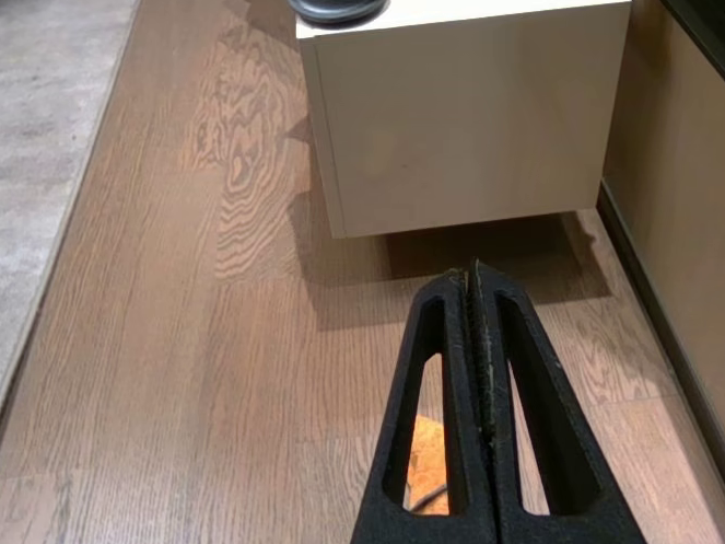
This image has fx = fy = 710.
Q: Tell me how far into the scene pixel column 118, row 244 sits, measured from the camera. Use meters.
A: 1.213 m
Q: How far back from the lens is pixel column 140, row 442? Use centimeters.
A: 92.4 cm
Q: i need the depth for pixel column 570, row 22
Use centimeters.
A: 82.0 cm
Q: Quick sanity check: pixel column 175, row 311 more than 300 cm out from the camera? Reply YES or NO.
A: NO
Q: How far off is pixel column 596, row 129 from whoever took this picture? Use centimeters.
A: 91.7 cm
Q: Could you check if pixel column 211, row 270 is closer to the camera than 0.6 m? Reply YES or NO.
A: NO
